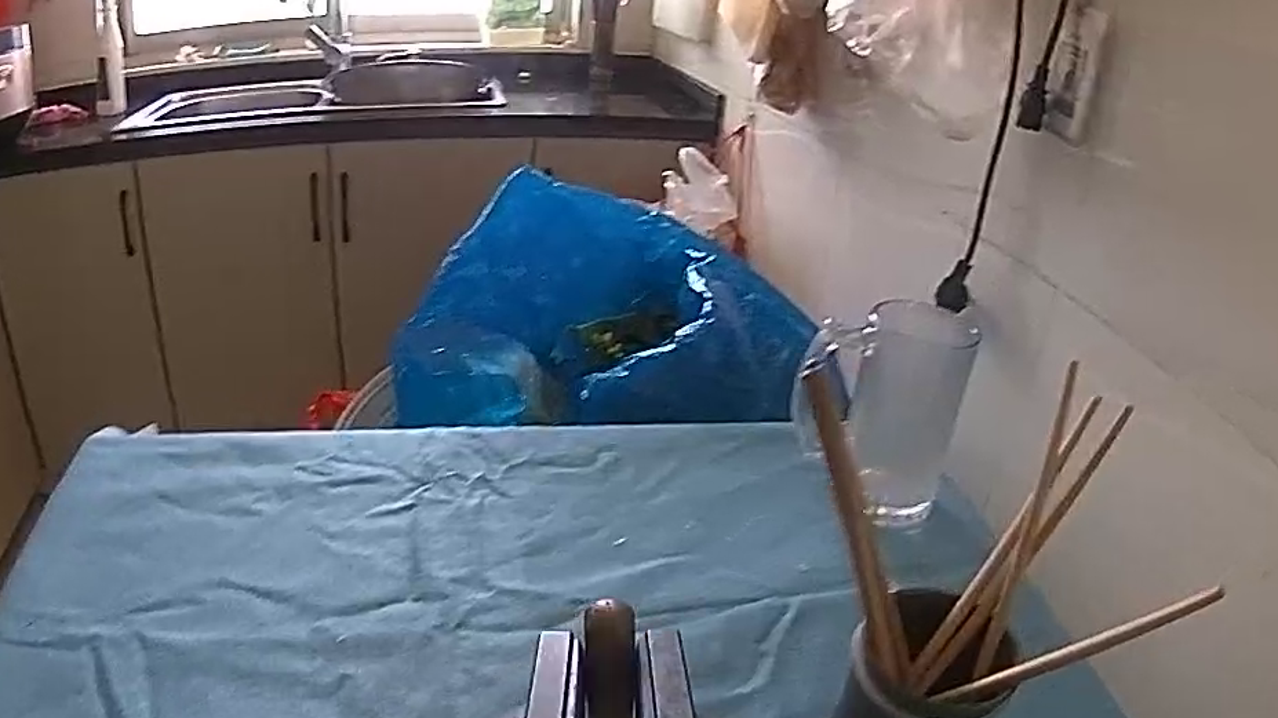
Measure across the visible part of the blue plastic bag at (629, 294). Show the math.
Actual size ≈ 38.2 cm
Edges: (424, 298), (780, 292)
Size in the image = √((780 - 424)² + (298 - 292)²) = 356 px
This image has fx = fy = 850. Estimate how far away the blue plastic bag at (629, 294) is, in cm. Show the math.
Depth = focal length · actual size / size in the image = 850 · 38.2 / 356 = 91.2 cm
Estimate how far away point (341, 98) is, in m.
1.511
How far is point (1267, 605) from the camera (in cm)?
44.0
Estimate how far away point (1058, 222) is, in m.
0.648
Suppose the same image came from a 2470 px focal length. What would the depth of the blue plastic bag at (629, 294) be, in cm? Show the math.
Depth = focal length · actual size / size in the image = 2470 · 38.2 / 356 = 265.0 cm
